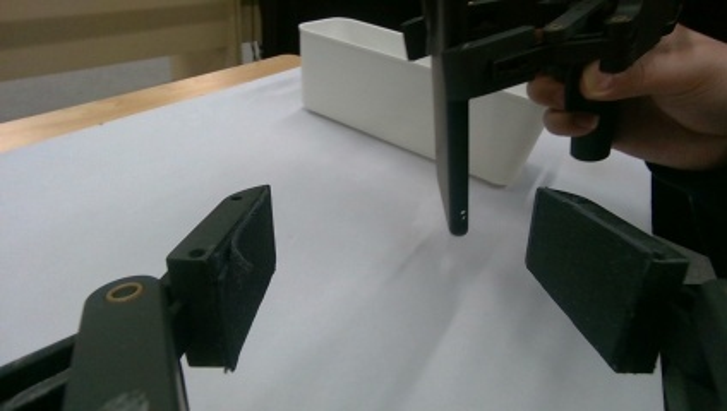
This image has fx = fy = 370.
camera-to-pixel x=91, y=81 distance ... 172 cm
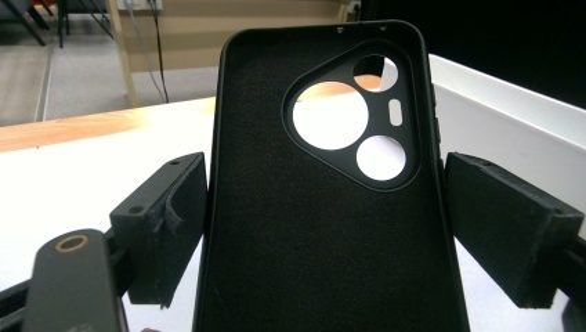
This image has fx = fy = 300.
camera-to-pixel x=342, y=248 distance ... 9 cm
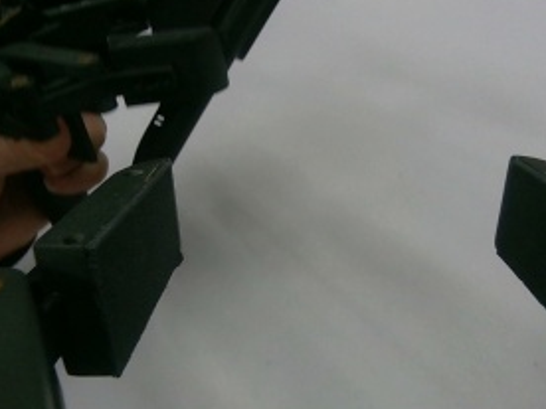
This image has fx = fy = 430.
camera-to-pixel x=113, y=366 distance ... 8 cm
